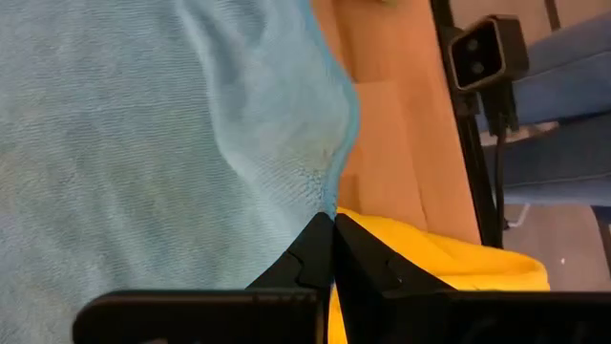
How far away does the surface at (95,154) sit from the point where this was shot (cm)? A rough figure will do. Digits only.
18
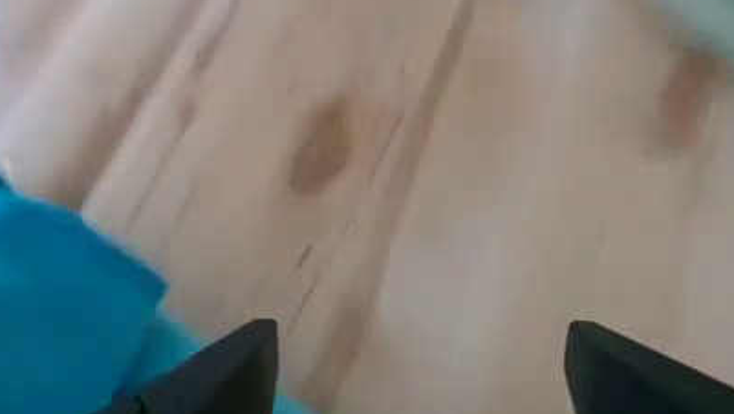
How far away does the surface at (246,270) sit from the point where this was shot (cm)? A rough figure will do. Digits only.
17
